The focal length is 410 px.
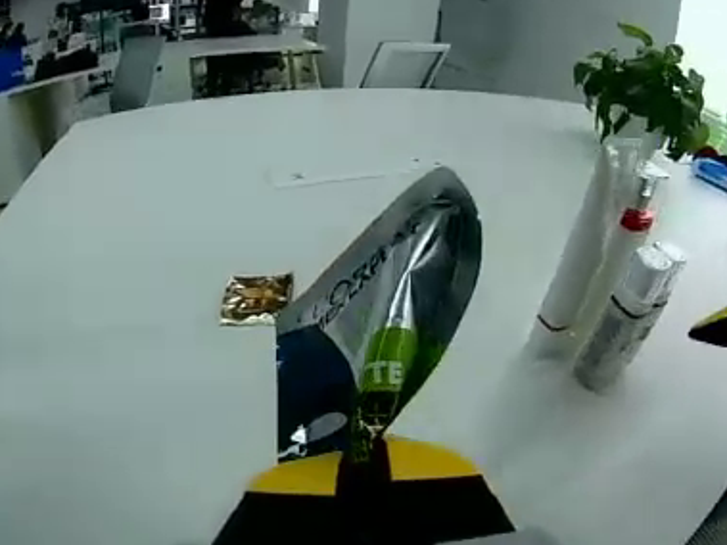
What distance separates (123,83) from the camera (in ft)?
5.376

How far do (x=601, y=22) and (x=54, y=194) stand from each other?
9.738 ft

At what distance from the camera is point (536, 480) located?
0.745ft

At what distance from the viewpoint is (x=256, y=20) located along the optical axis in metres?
3.115

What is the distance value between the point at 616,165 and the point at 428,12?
120.49 inches

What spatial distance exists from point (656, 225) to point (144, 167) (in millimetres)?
860

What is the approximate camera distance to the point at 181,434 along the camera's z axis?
0.238 metres

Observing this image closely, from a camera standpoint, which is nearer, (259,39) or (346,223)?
(346,223)

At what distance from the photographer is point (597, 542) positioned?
0.607ft

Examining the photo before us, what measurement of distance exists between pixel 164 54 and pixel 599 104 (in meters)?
2.332

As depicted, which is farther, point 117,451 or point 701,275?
point 701,275

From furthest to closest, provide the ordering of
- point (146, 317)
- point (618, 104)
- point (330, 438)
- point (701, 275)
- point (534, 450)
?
point (618, 104) > point (701, 275) > point (146, 317) > point (534, 450) > point (330, 438)

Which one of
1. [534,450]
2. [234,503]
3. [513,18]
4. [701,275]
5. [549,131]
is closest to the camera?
[234,503]

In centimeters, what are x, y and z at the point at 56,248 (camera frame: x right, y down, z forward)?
(-37.0, -2.5, 38.7)

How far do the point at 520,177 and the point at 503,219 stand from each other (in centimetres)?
18.1

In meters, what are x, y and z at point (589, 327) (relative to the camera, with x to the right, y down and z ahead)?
(0.197, 0.049, 0.313)

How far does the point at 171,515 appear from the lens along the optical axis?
19.1 cm

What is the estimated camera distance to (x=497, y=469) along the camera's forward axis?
0.236 meters

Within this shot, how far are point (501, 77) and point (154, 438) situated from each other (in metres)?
3.427

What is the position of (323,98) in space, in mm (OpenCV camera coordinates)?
(-103, -447, 976)

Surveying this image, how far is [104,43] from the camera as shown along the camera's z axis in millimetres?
3521

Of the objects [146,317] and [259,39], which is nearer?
[146,317]

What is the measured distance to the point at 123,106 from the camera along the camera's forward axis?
1.648 metres
